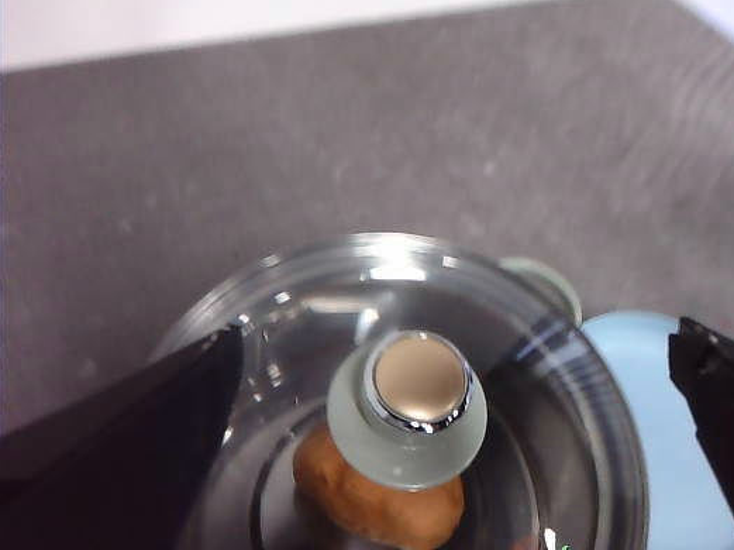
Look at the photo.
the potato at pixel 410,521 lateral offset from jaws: 0.024 metres left
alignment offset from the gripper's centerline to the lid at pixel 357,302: 0.060 metres left / 0.110 metres down
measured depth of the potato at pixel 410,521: 0.313 metres
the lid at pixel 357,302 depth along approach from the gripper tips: 0.219 metres
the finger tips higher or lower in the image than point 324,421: Higher
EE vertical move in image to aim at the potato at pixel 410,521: Down
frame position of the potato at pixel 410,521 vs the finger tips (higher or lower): Lower
